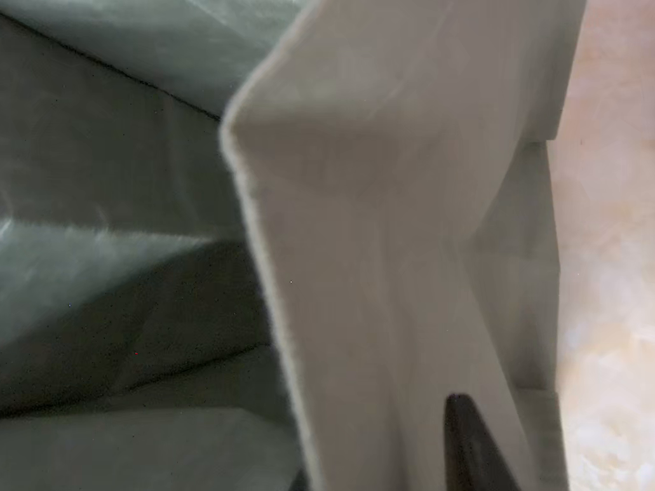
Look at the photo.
How far from the camera would you say the spot at (205, 18) is?
It's roughly 16.8 cm from the lens.

Please determine whether the spot at (9, 310) is closer to the camera than the spot at (598, 185). (Y/N)
Y.

The spot at (50, 233) is how far from the camera?
Roughly 18.4 cm.

Taking the spot at (22, 296) as the reference, how far behind it is the spot at (558, 211) in depth?
Approximately 10.5 cm.

What distance is the spot at (545, 355) from the camera at?
It's roughly 28.3 cm from the lens.

In three-dimensional space, how far apart are the spot at (545, 355) and the spot at (50, 233)?
They're about 28.2 cm apart.

